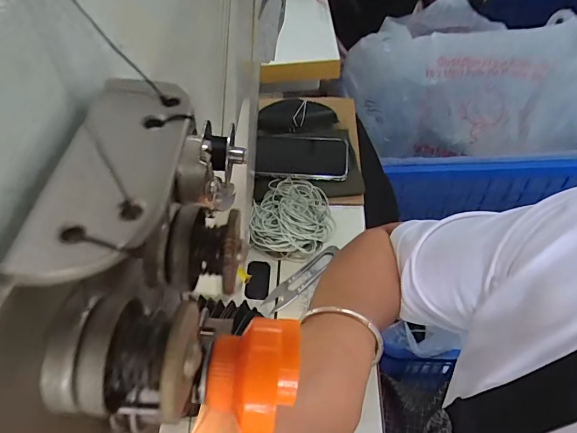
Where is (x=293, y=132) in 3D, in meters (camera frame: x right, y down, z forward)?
(0.008, -0.135, 0.670)

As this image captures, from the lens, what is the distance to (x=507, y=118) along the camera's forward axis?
99.1 cm

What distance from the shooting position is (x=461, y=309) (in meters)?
0.33

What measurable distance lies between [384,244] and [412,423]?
0.26 meters

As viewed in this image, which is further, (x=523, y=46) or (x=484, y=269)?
(x=523, y=46)

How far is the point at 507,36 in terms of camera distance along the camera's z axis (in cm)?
94.6

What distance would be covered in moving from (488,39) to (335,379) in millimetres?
990

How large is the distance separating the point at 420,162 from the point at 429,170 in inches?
1.06

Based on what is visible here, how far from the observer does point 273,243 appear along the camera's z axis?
0.52 meters

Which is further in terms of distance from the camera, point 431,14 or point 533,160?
point 431,14

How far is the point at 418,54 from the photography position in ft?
3.27

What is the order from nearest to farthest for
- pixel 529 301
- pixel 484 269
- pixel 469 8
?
pixel 529 301 < pixel 484 269 < pixel 469 8

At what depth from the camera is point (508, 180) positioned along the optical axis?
916 mm

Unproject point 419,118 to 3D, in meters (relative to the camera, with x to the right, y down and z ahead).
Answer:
(0.303, -0.227, 0.964)

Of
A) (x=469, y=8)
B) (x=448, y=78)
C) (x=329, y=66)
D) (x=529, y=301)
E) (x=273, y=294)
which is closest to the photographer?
(x=529, y=301)

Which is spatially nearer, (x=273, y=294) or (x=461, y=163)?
(x=273, y=294)

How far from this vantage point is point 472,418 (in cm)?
28.3

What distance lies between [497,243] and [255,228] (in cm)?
29.8

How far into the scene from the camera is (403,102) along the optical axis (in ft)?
3.11

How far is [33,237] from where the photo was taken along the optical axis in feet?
0.19

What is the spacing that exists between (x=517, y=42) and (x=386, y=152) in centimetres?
37.1

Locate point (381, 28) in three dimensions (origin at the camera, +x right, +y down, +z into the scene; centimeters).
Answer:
(27.0, -54.2, 120.5)

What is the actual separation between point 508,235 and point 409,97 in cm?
70.8
